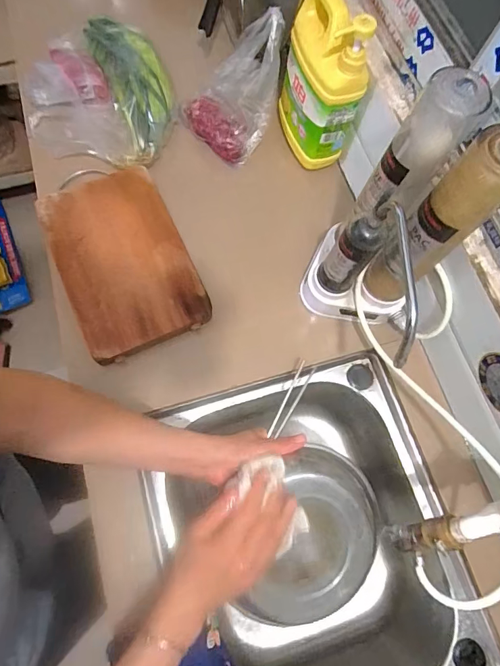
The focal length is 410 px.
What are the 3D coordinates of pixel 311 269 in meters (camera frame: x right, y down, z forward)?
(0.087, -0.093, 0.593)

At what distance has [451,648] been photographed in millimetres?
535

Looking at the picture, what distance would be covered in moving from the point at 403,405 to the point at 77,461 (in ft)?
1.429

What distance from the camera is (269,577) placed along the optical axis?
486mm

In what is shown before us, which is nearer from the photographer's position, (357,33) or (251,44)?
(357,33)

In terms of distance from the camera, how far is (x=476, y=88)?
34.7 cm

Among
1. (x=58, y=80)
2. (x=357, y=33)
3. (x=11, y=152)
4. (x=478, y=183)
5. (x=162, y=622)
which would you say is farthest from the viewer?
(x=11, y=152)

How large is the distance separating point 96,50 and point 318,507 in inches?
32.00

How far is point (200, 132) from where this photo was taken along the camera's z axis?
670 millimetres

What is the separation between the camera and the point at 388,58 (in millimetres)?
536

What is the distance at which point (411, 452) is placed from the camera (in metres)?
0.599

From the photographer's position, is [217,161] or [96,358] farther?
[217,161]

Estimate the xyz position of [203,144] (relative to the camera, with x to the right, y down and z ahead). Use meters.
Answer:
(-0.078, -0.317, 0.671)

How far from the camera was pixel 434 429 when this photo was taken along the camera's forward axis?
1.924 feet

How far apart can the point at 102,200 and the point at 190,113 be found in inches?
8.48

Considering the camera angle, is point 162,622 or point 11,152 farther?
point 11,152

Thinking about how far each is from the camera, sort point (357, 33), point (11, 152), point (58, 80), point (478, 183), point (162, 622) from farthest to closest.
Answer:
point (11, 152) > point (58, 80) > point (357, 33) > point (162, 622) > point (478, 183)

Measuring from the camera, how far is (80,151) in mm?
651

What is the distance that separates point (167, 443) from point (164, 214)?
0.334 meters

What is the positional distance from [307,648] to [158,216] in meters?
0.652

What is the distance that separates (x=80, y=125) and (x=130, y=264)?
0.270m

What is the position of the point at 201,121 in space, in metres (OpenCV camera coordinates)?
(-0.081, -0.351, 0.661)

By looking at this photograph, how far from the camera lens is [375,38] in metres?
0.557
